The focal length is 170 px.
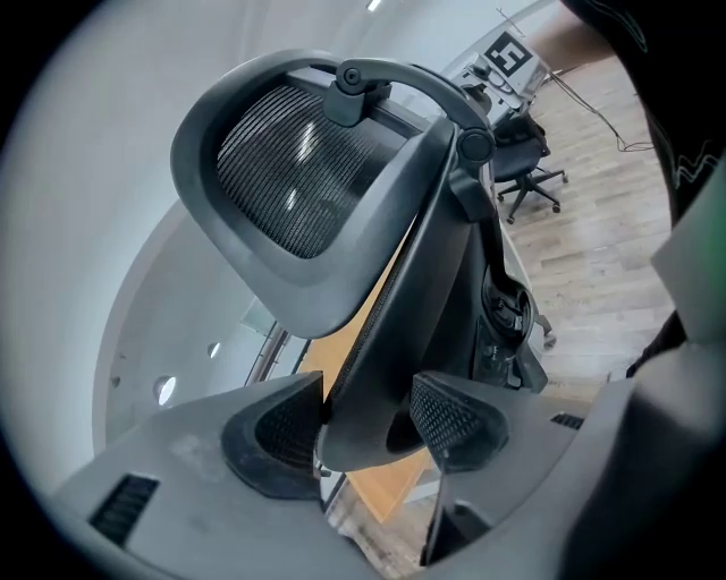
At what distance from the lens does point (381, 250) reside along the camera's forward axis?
0.417 ft

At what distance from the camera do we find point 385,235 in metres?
0.13

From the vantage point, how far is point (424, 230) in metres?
0.12

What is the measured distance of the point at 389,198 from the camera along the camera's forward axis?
0.405 ft
